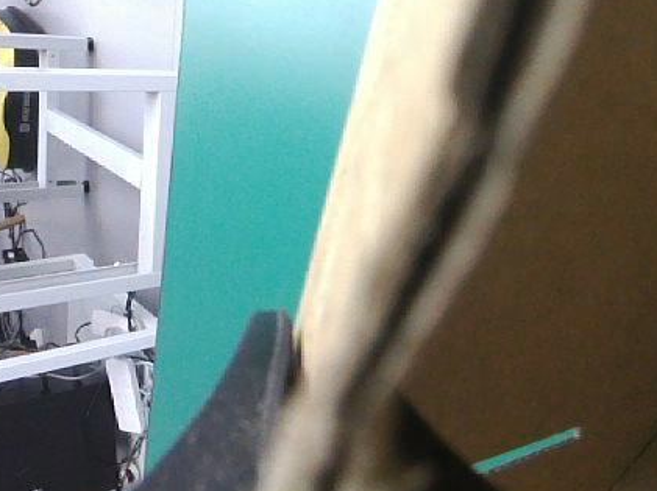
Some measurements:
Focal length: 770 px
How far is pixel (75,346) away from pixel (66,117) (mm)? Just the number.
817
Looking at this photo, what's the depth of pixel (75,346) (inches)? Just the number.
77.5
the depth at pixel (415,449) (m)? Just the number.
0.082
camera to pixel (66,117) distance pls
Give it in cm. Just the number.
240.7
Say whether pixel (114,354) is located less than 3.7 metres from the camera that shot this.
yes
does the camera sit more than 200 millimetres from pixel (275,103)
yes
